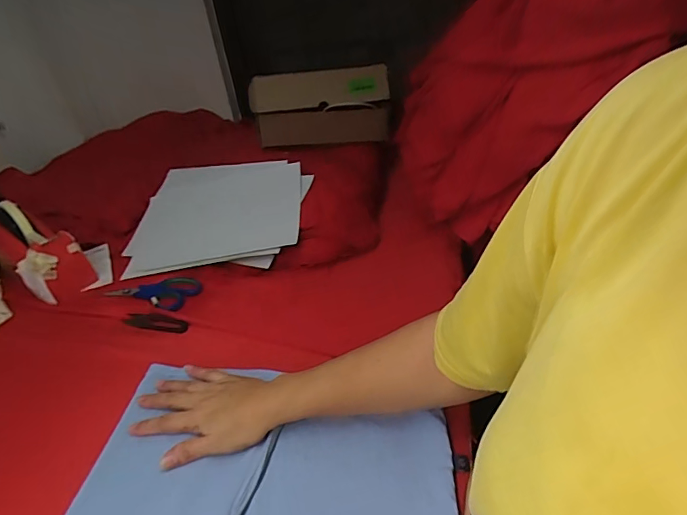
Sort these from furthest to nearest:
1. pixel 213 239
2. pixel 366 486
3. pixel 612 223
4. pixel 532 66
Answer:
pixel 213 239 > pixel 532 66 > pixel 366 486 > pixel 612 223

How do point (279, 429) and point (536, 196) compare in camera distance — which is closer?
point (536, 196)

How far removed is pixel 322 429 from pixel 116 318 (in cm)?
36.1

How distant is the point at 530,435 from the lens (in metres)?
0.21

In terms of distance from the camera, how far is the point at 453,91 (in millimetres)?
621

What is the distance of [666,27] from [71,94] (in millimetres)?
1195

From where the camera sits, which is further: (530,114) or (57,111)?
(57,111)

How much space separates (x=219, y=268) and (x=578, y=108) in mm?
548

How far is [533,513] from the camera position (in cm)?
19.6

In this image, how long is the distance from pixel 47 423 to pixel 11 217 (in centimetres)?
35.4

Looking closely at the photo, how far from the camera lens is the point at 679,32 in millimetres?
491

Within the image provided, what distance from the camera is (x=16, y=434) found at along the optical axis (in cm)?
51.2

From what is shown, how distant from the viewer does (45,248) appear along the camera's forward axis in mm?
658

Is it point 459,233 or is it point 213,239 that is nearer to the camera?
point 459,233

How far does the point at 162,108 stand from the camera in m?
1.14

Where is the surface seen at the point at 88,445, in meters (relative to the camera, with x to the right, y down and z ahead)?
(-0.287, 0.211, 0.506)

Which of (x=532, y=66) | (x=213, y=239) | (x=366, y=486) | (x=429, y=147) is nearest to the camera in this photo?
(x=366, y=486)

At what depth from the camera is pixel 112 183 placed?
98.2 centimetres

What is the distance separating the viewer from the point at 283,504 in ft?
1.35

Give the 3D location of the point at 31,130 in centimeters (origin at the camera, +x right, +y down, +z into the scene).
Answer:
(-85.3, -34.7, 123.0)

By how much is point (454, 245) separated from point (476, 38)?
29.9 cm

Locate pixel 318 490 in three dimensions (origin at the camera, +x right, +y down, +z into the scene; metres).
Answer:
(-0.024, 0.219, 0.422)
